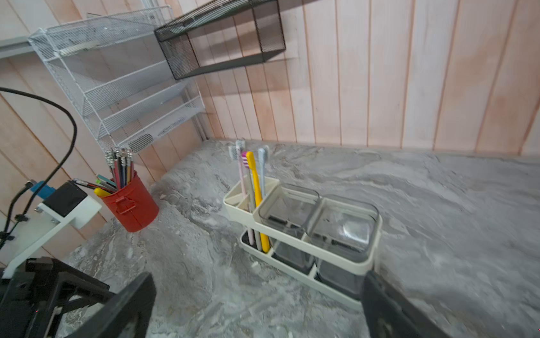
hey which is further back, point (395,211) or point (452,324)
point (395,211)
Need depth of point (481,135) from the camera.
46.7 centimeters
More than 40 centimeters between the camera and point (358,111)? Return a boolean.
true
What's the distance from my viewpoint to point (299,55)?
57.0 centimeters
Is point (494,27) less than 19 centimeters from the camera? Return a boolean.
false
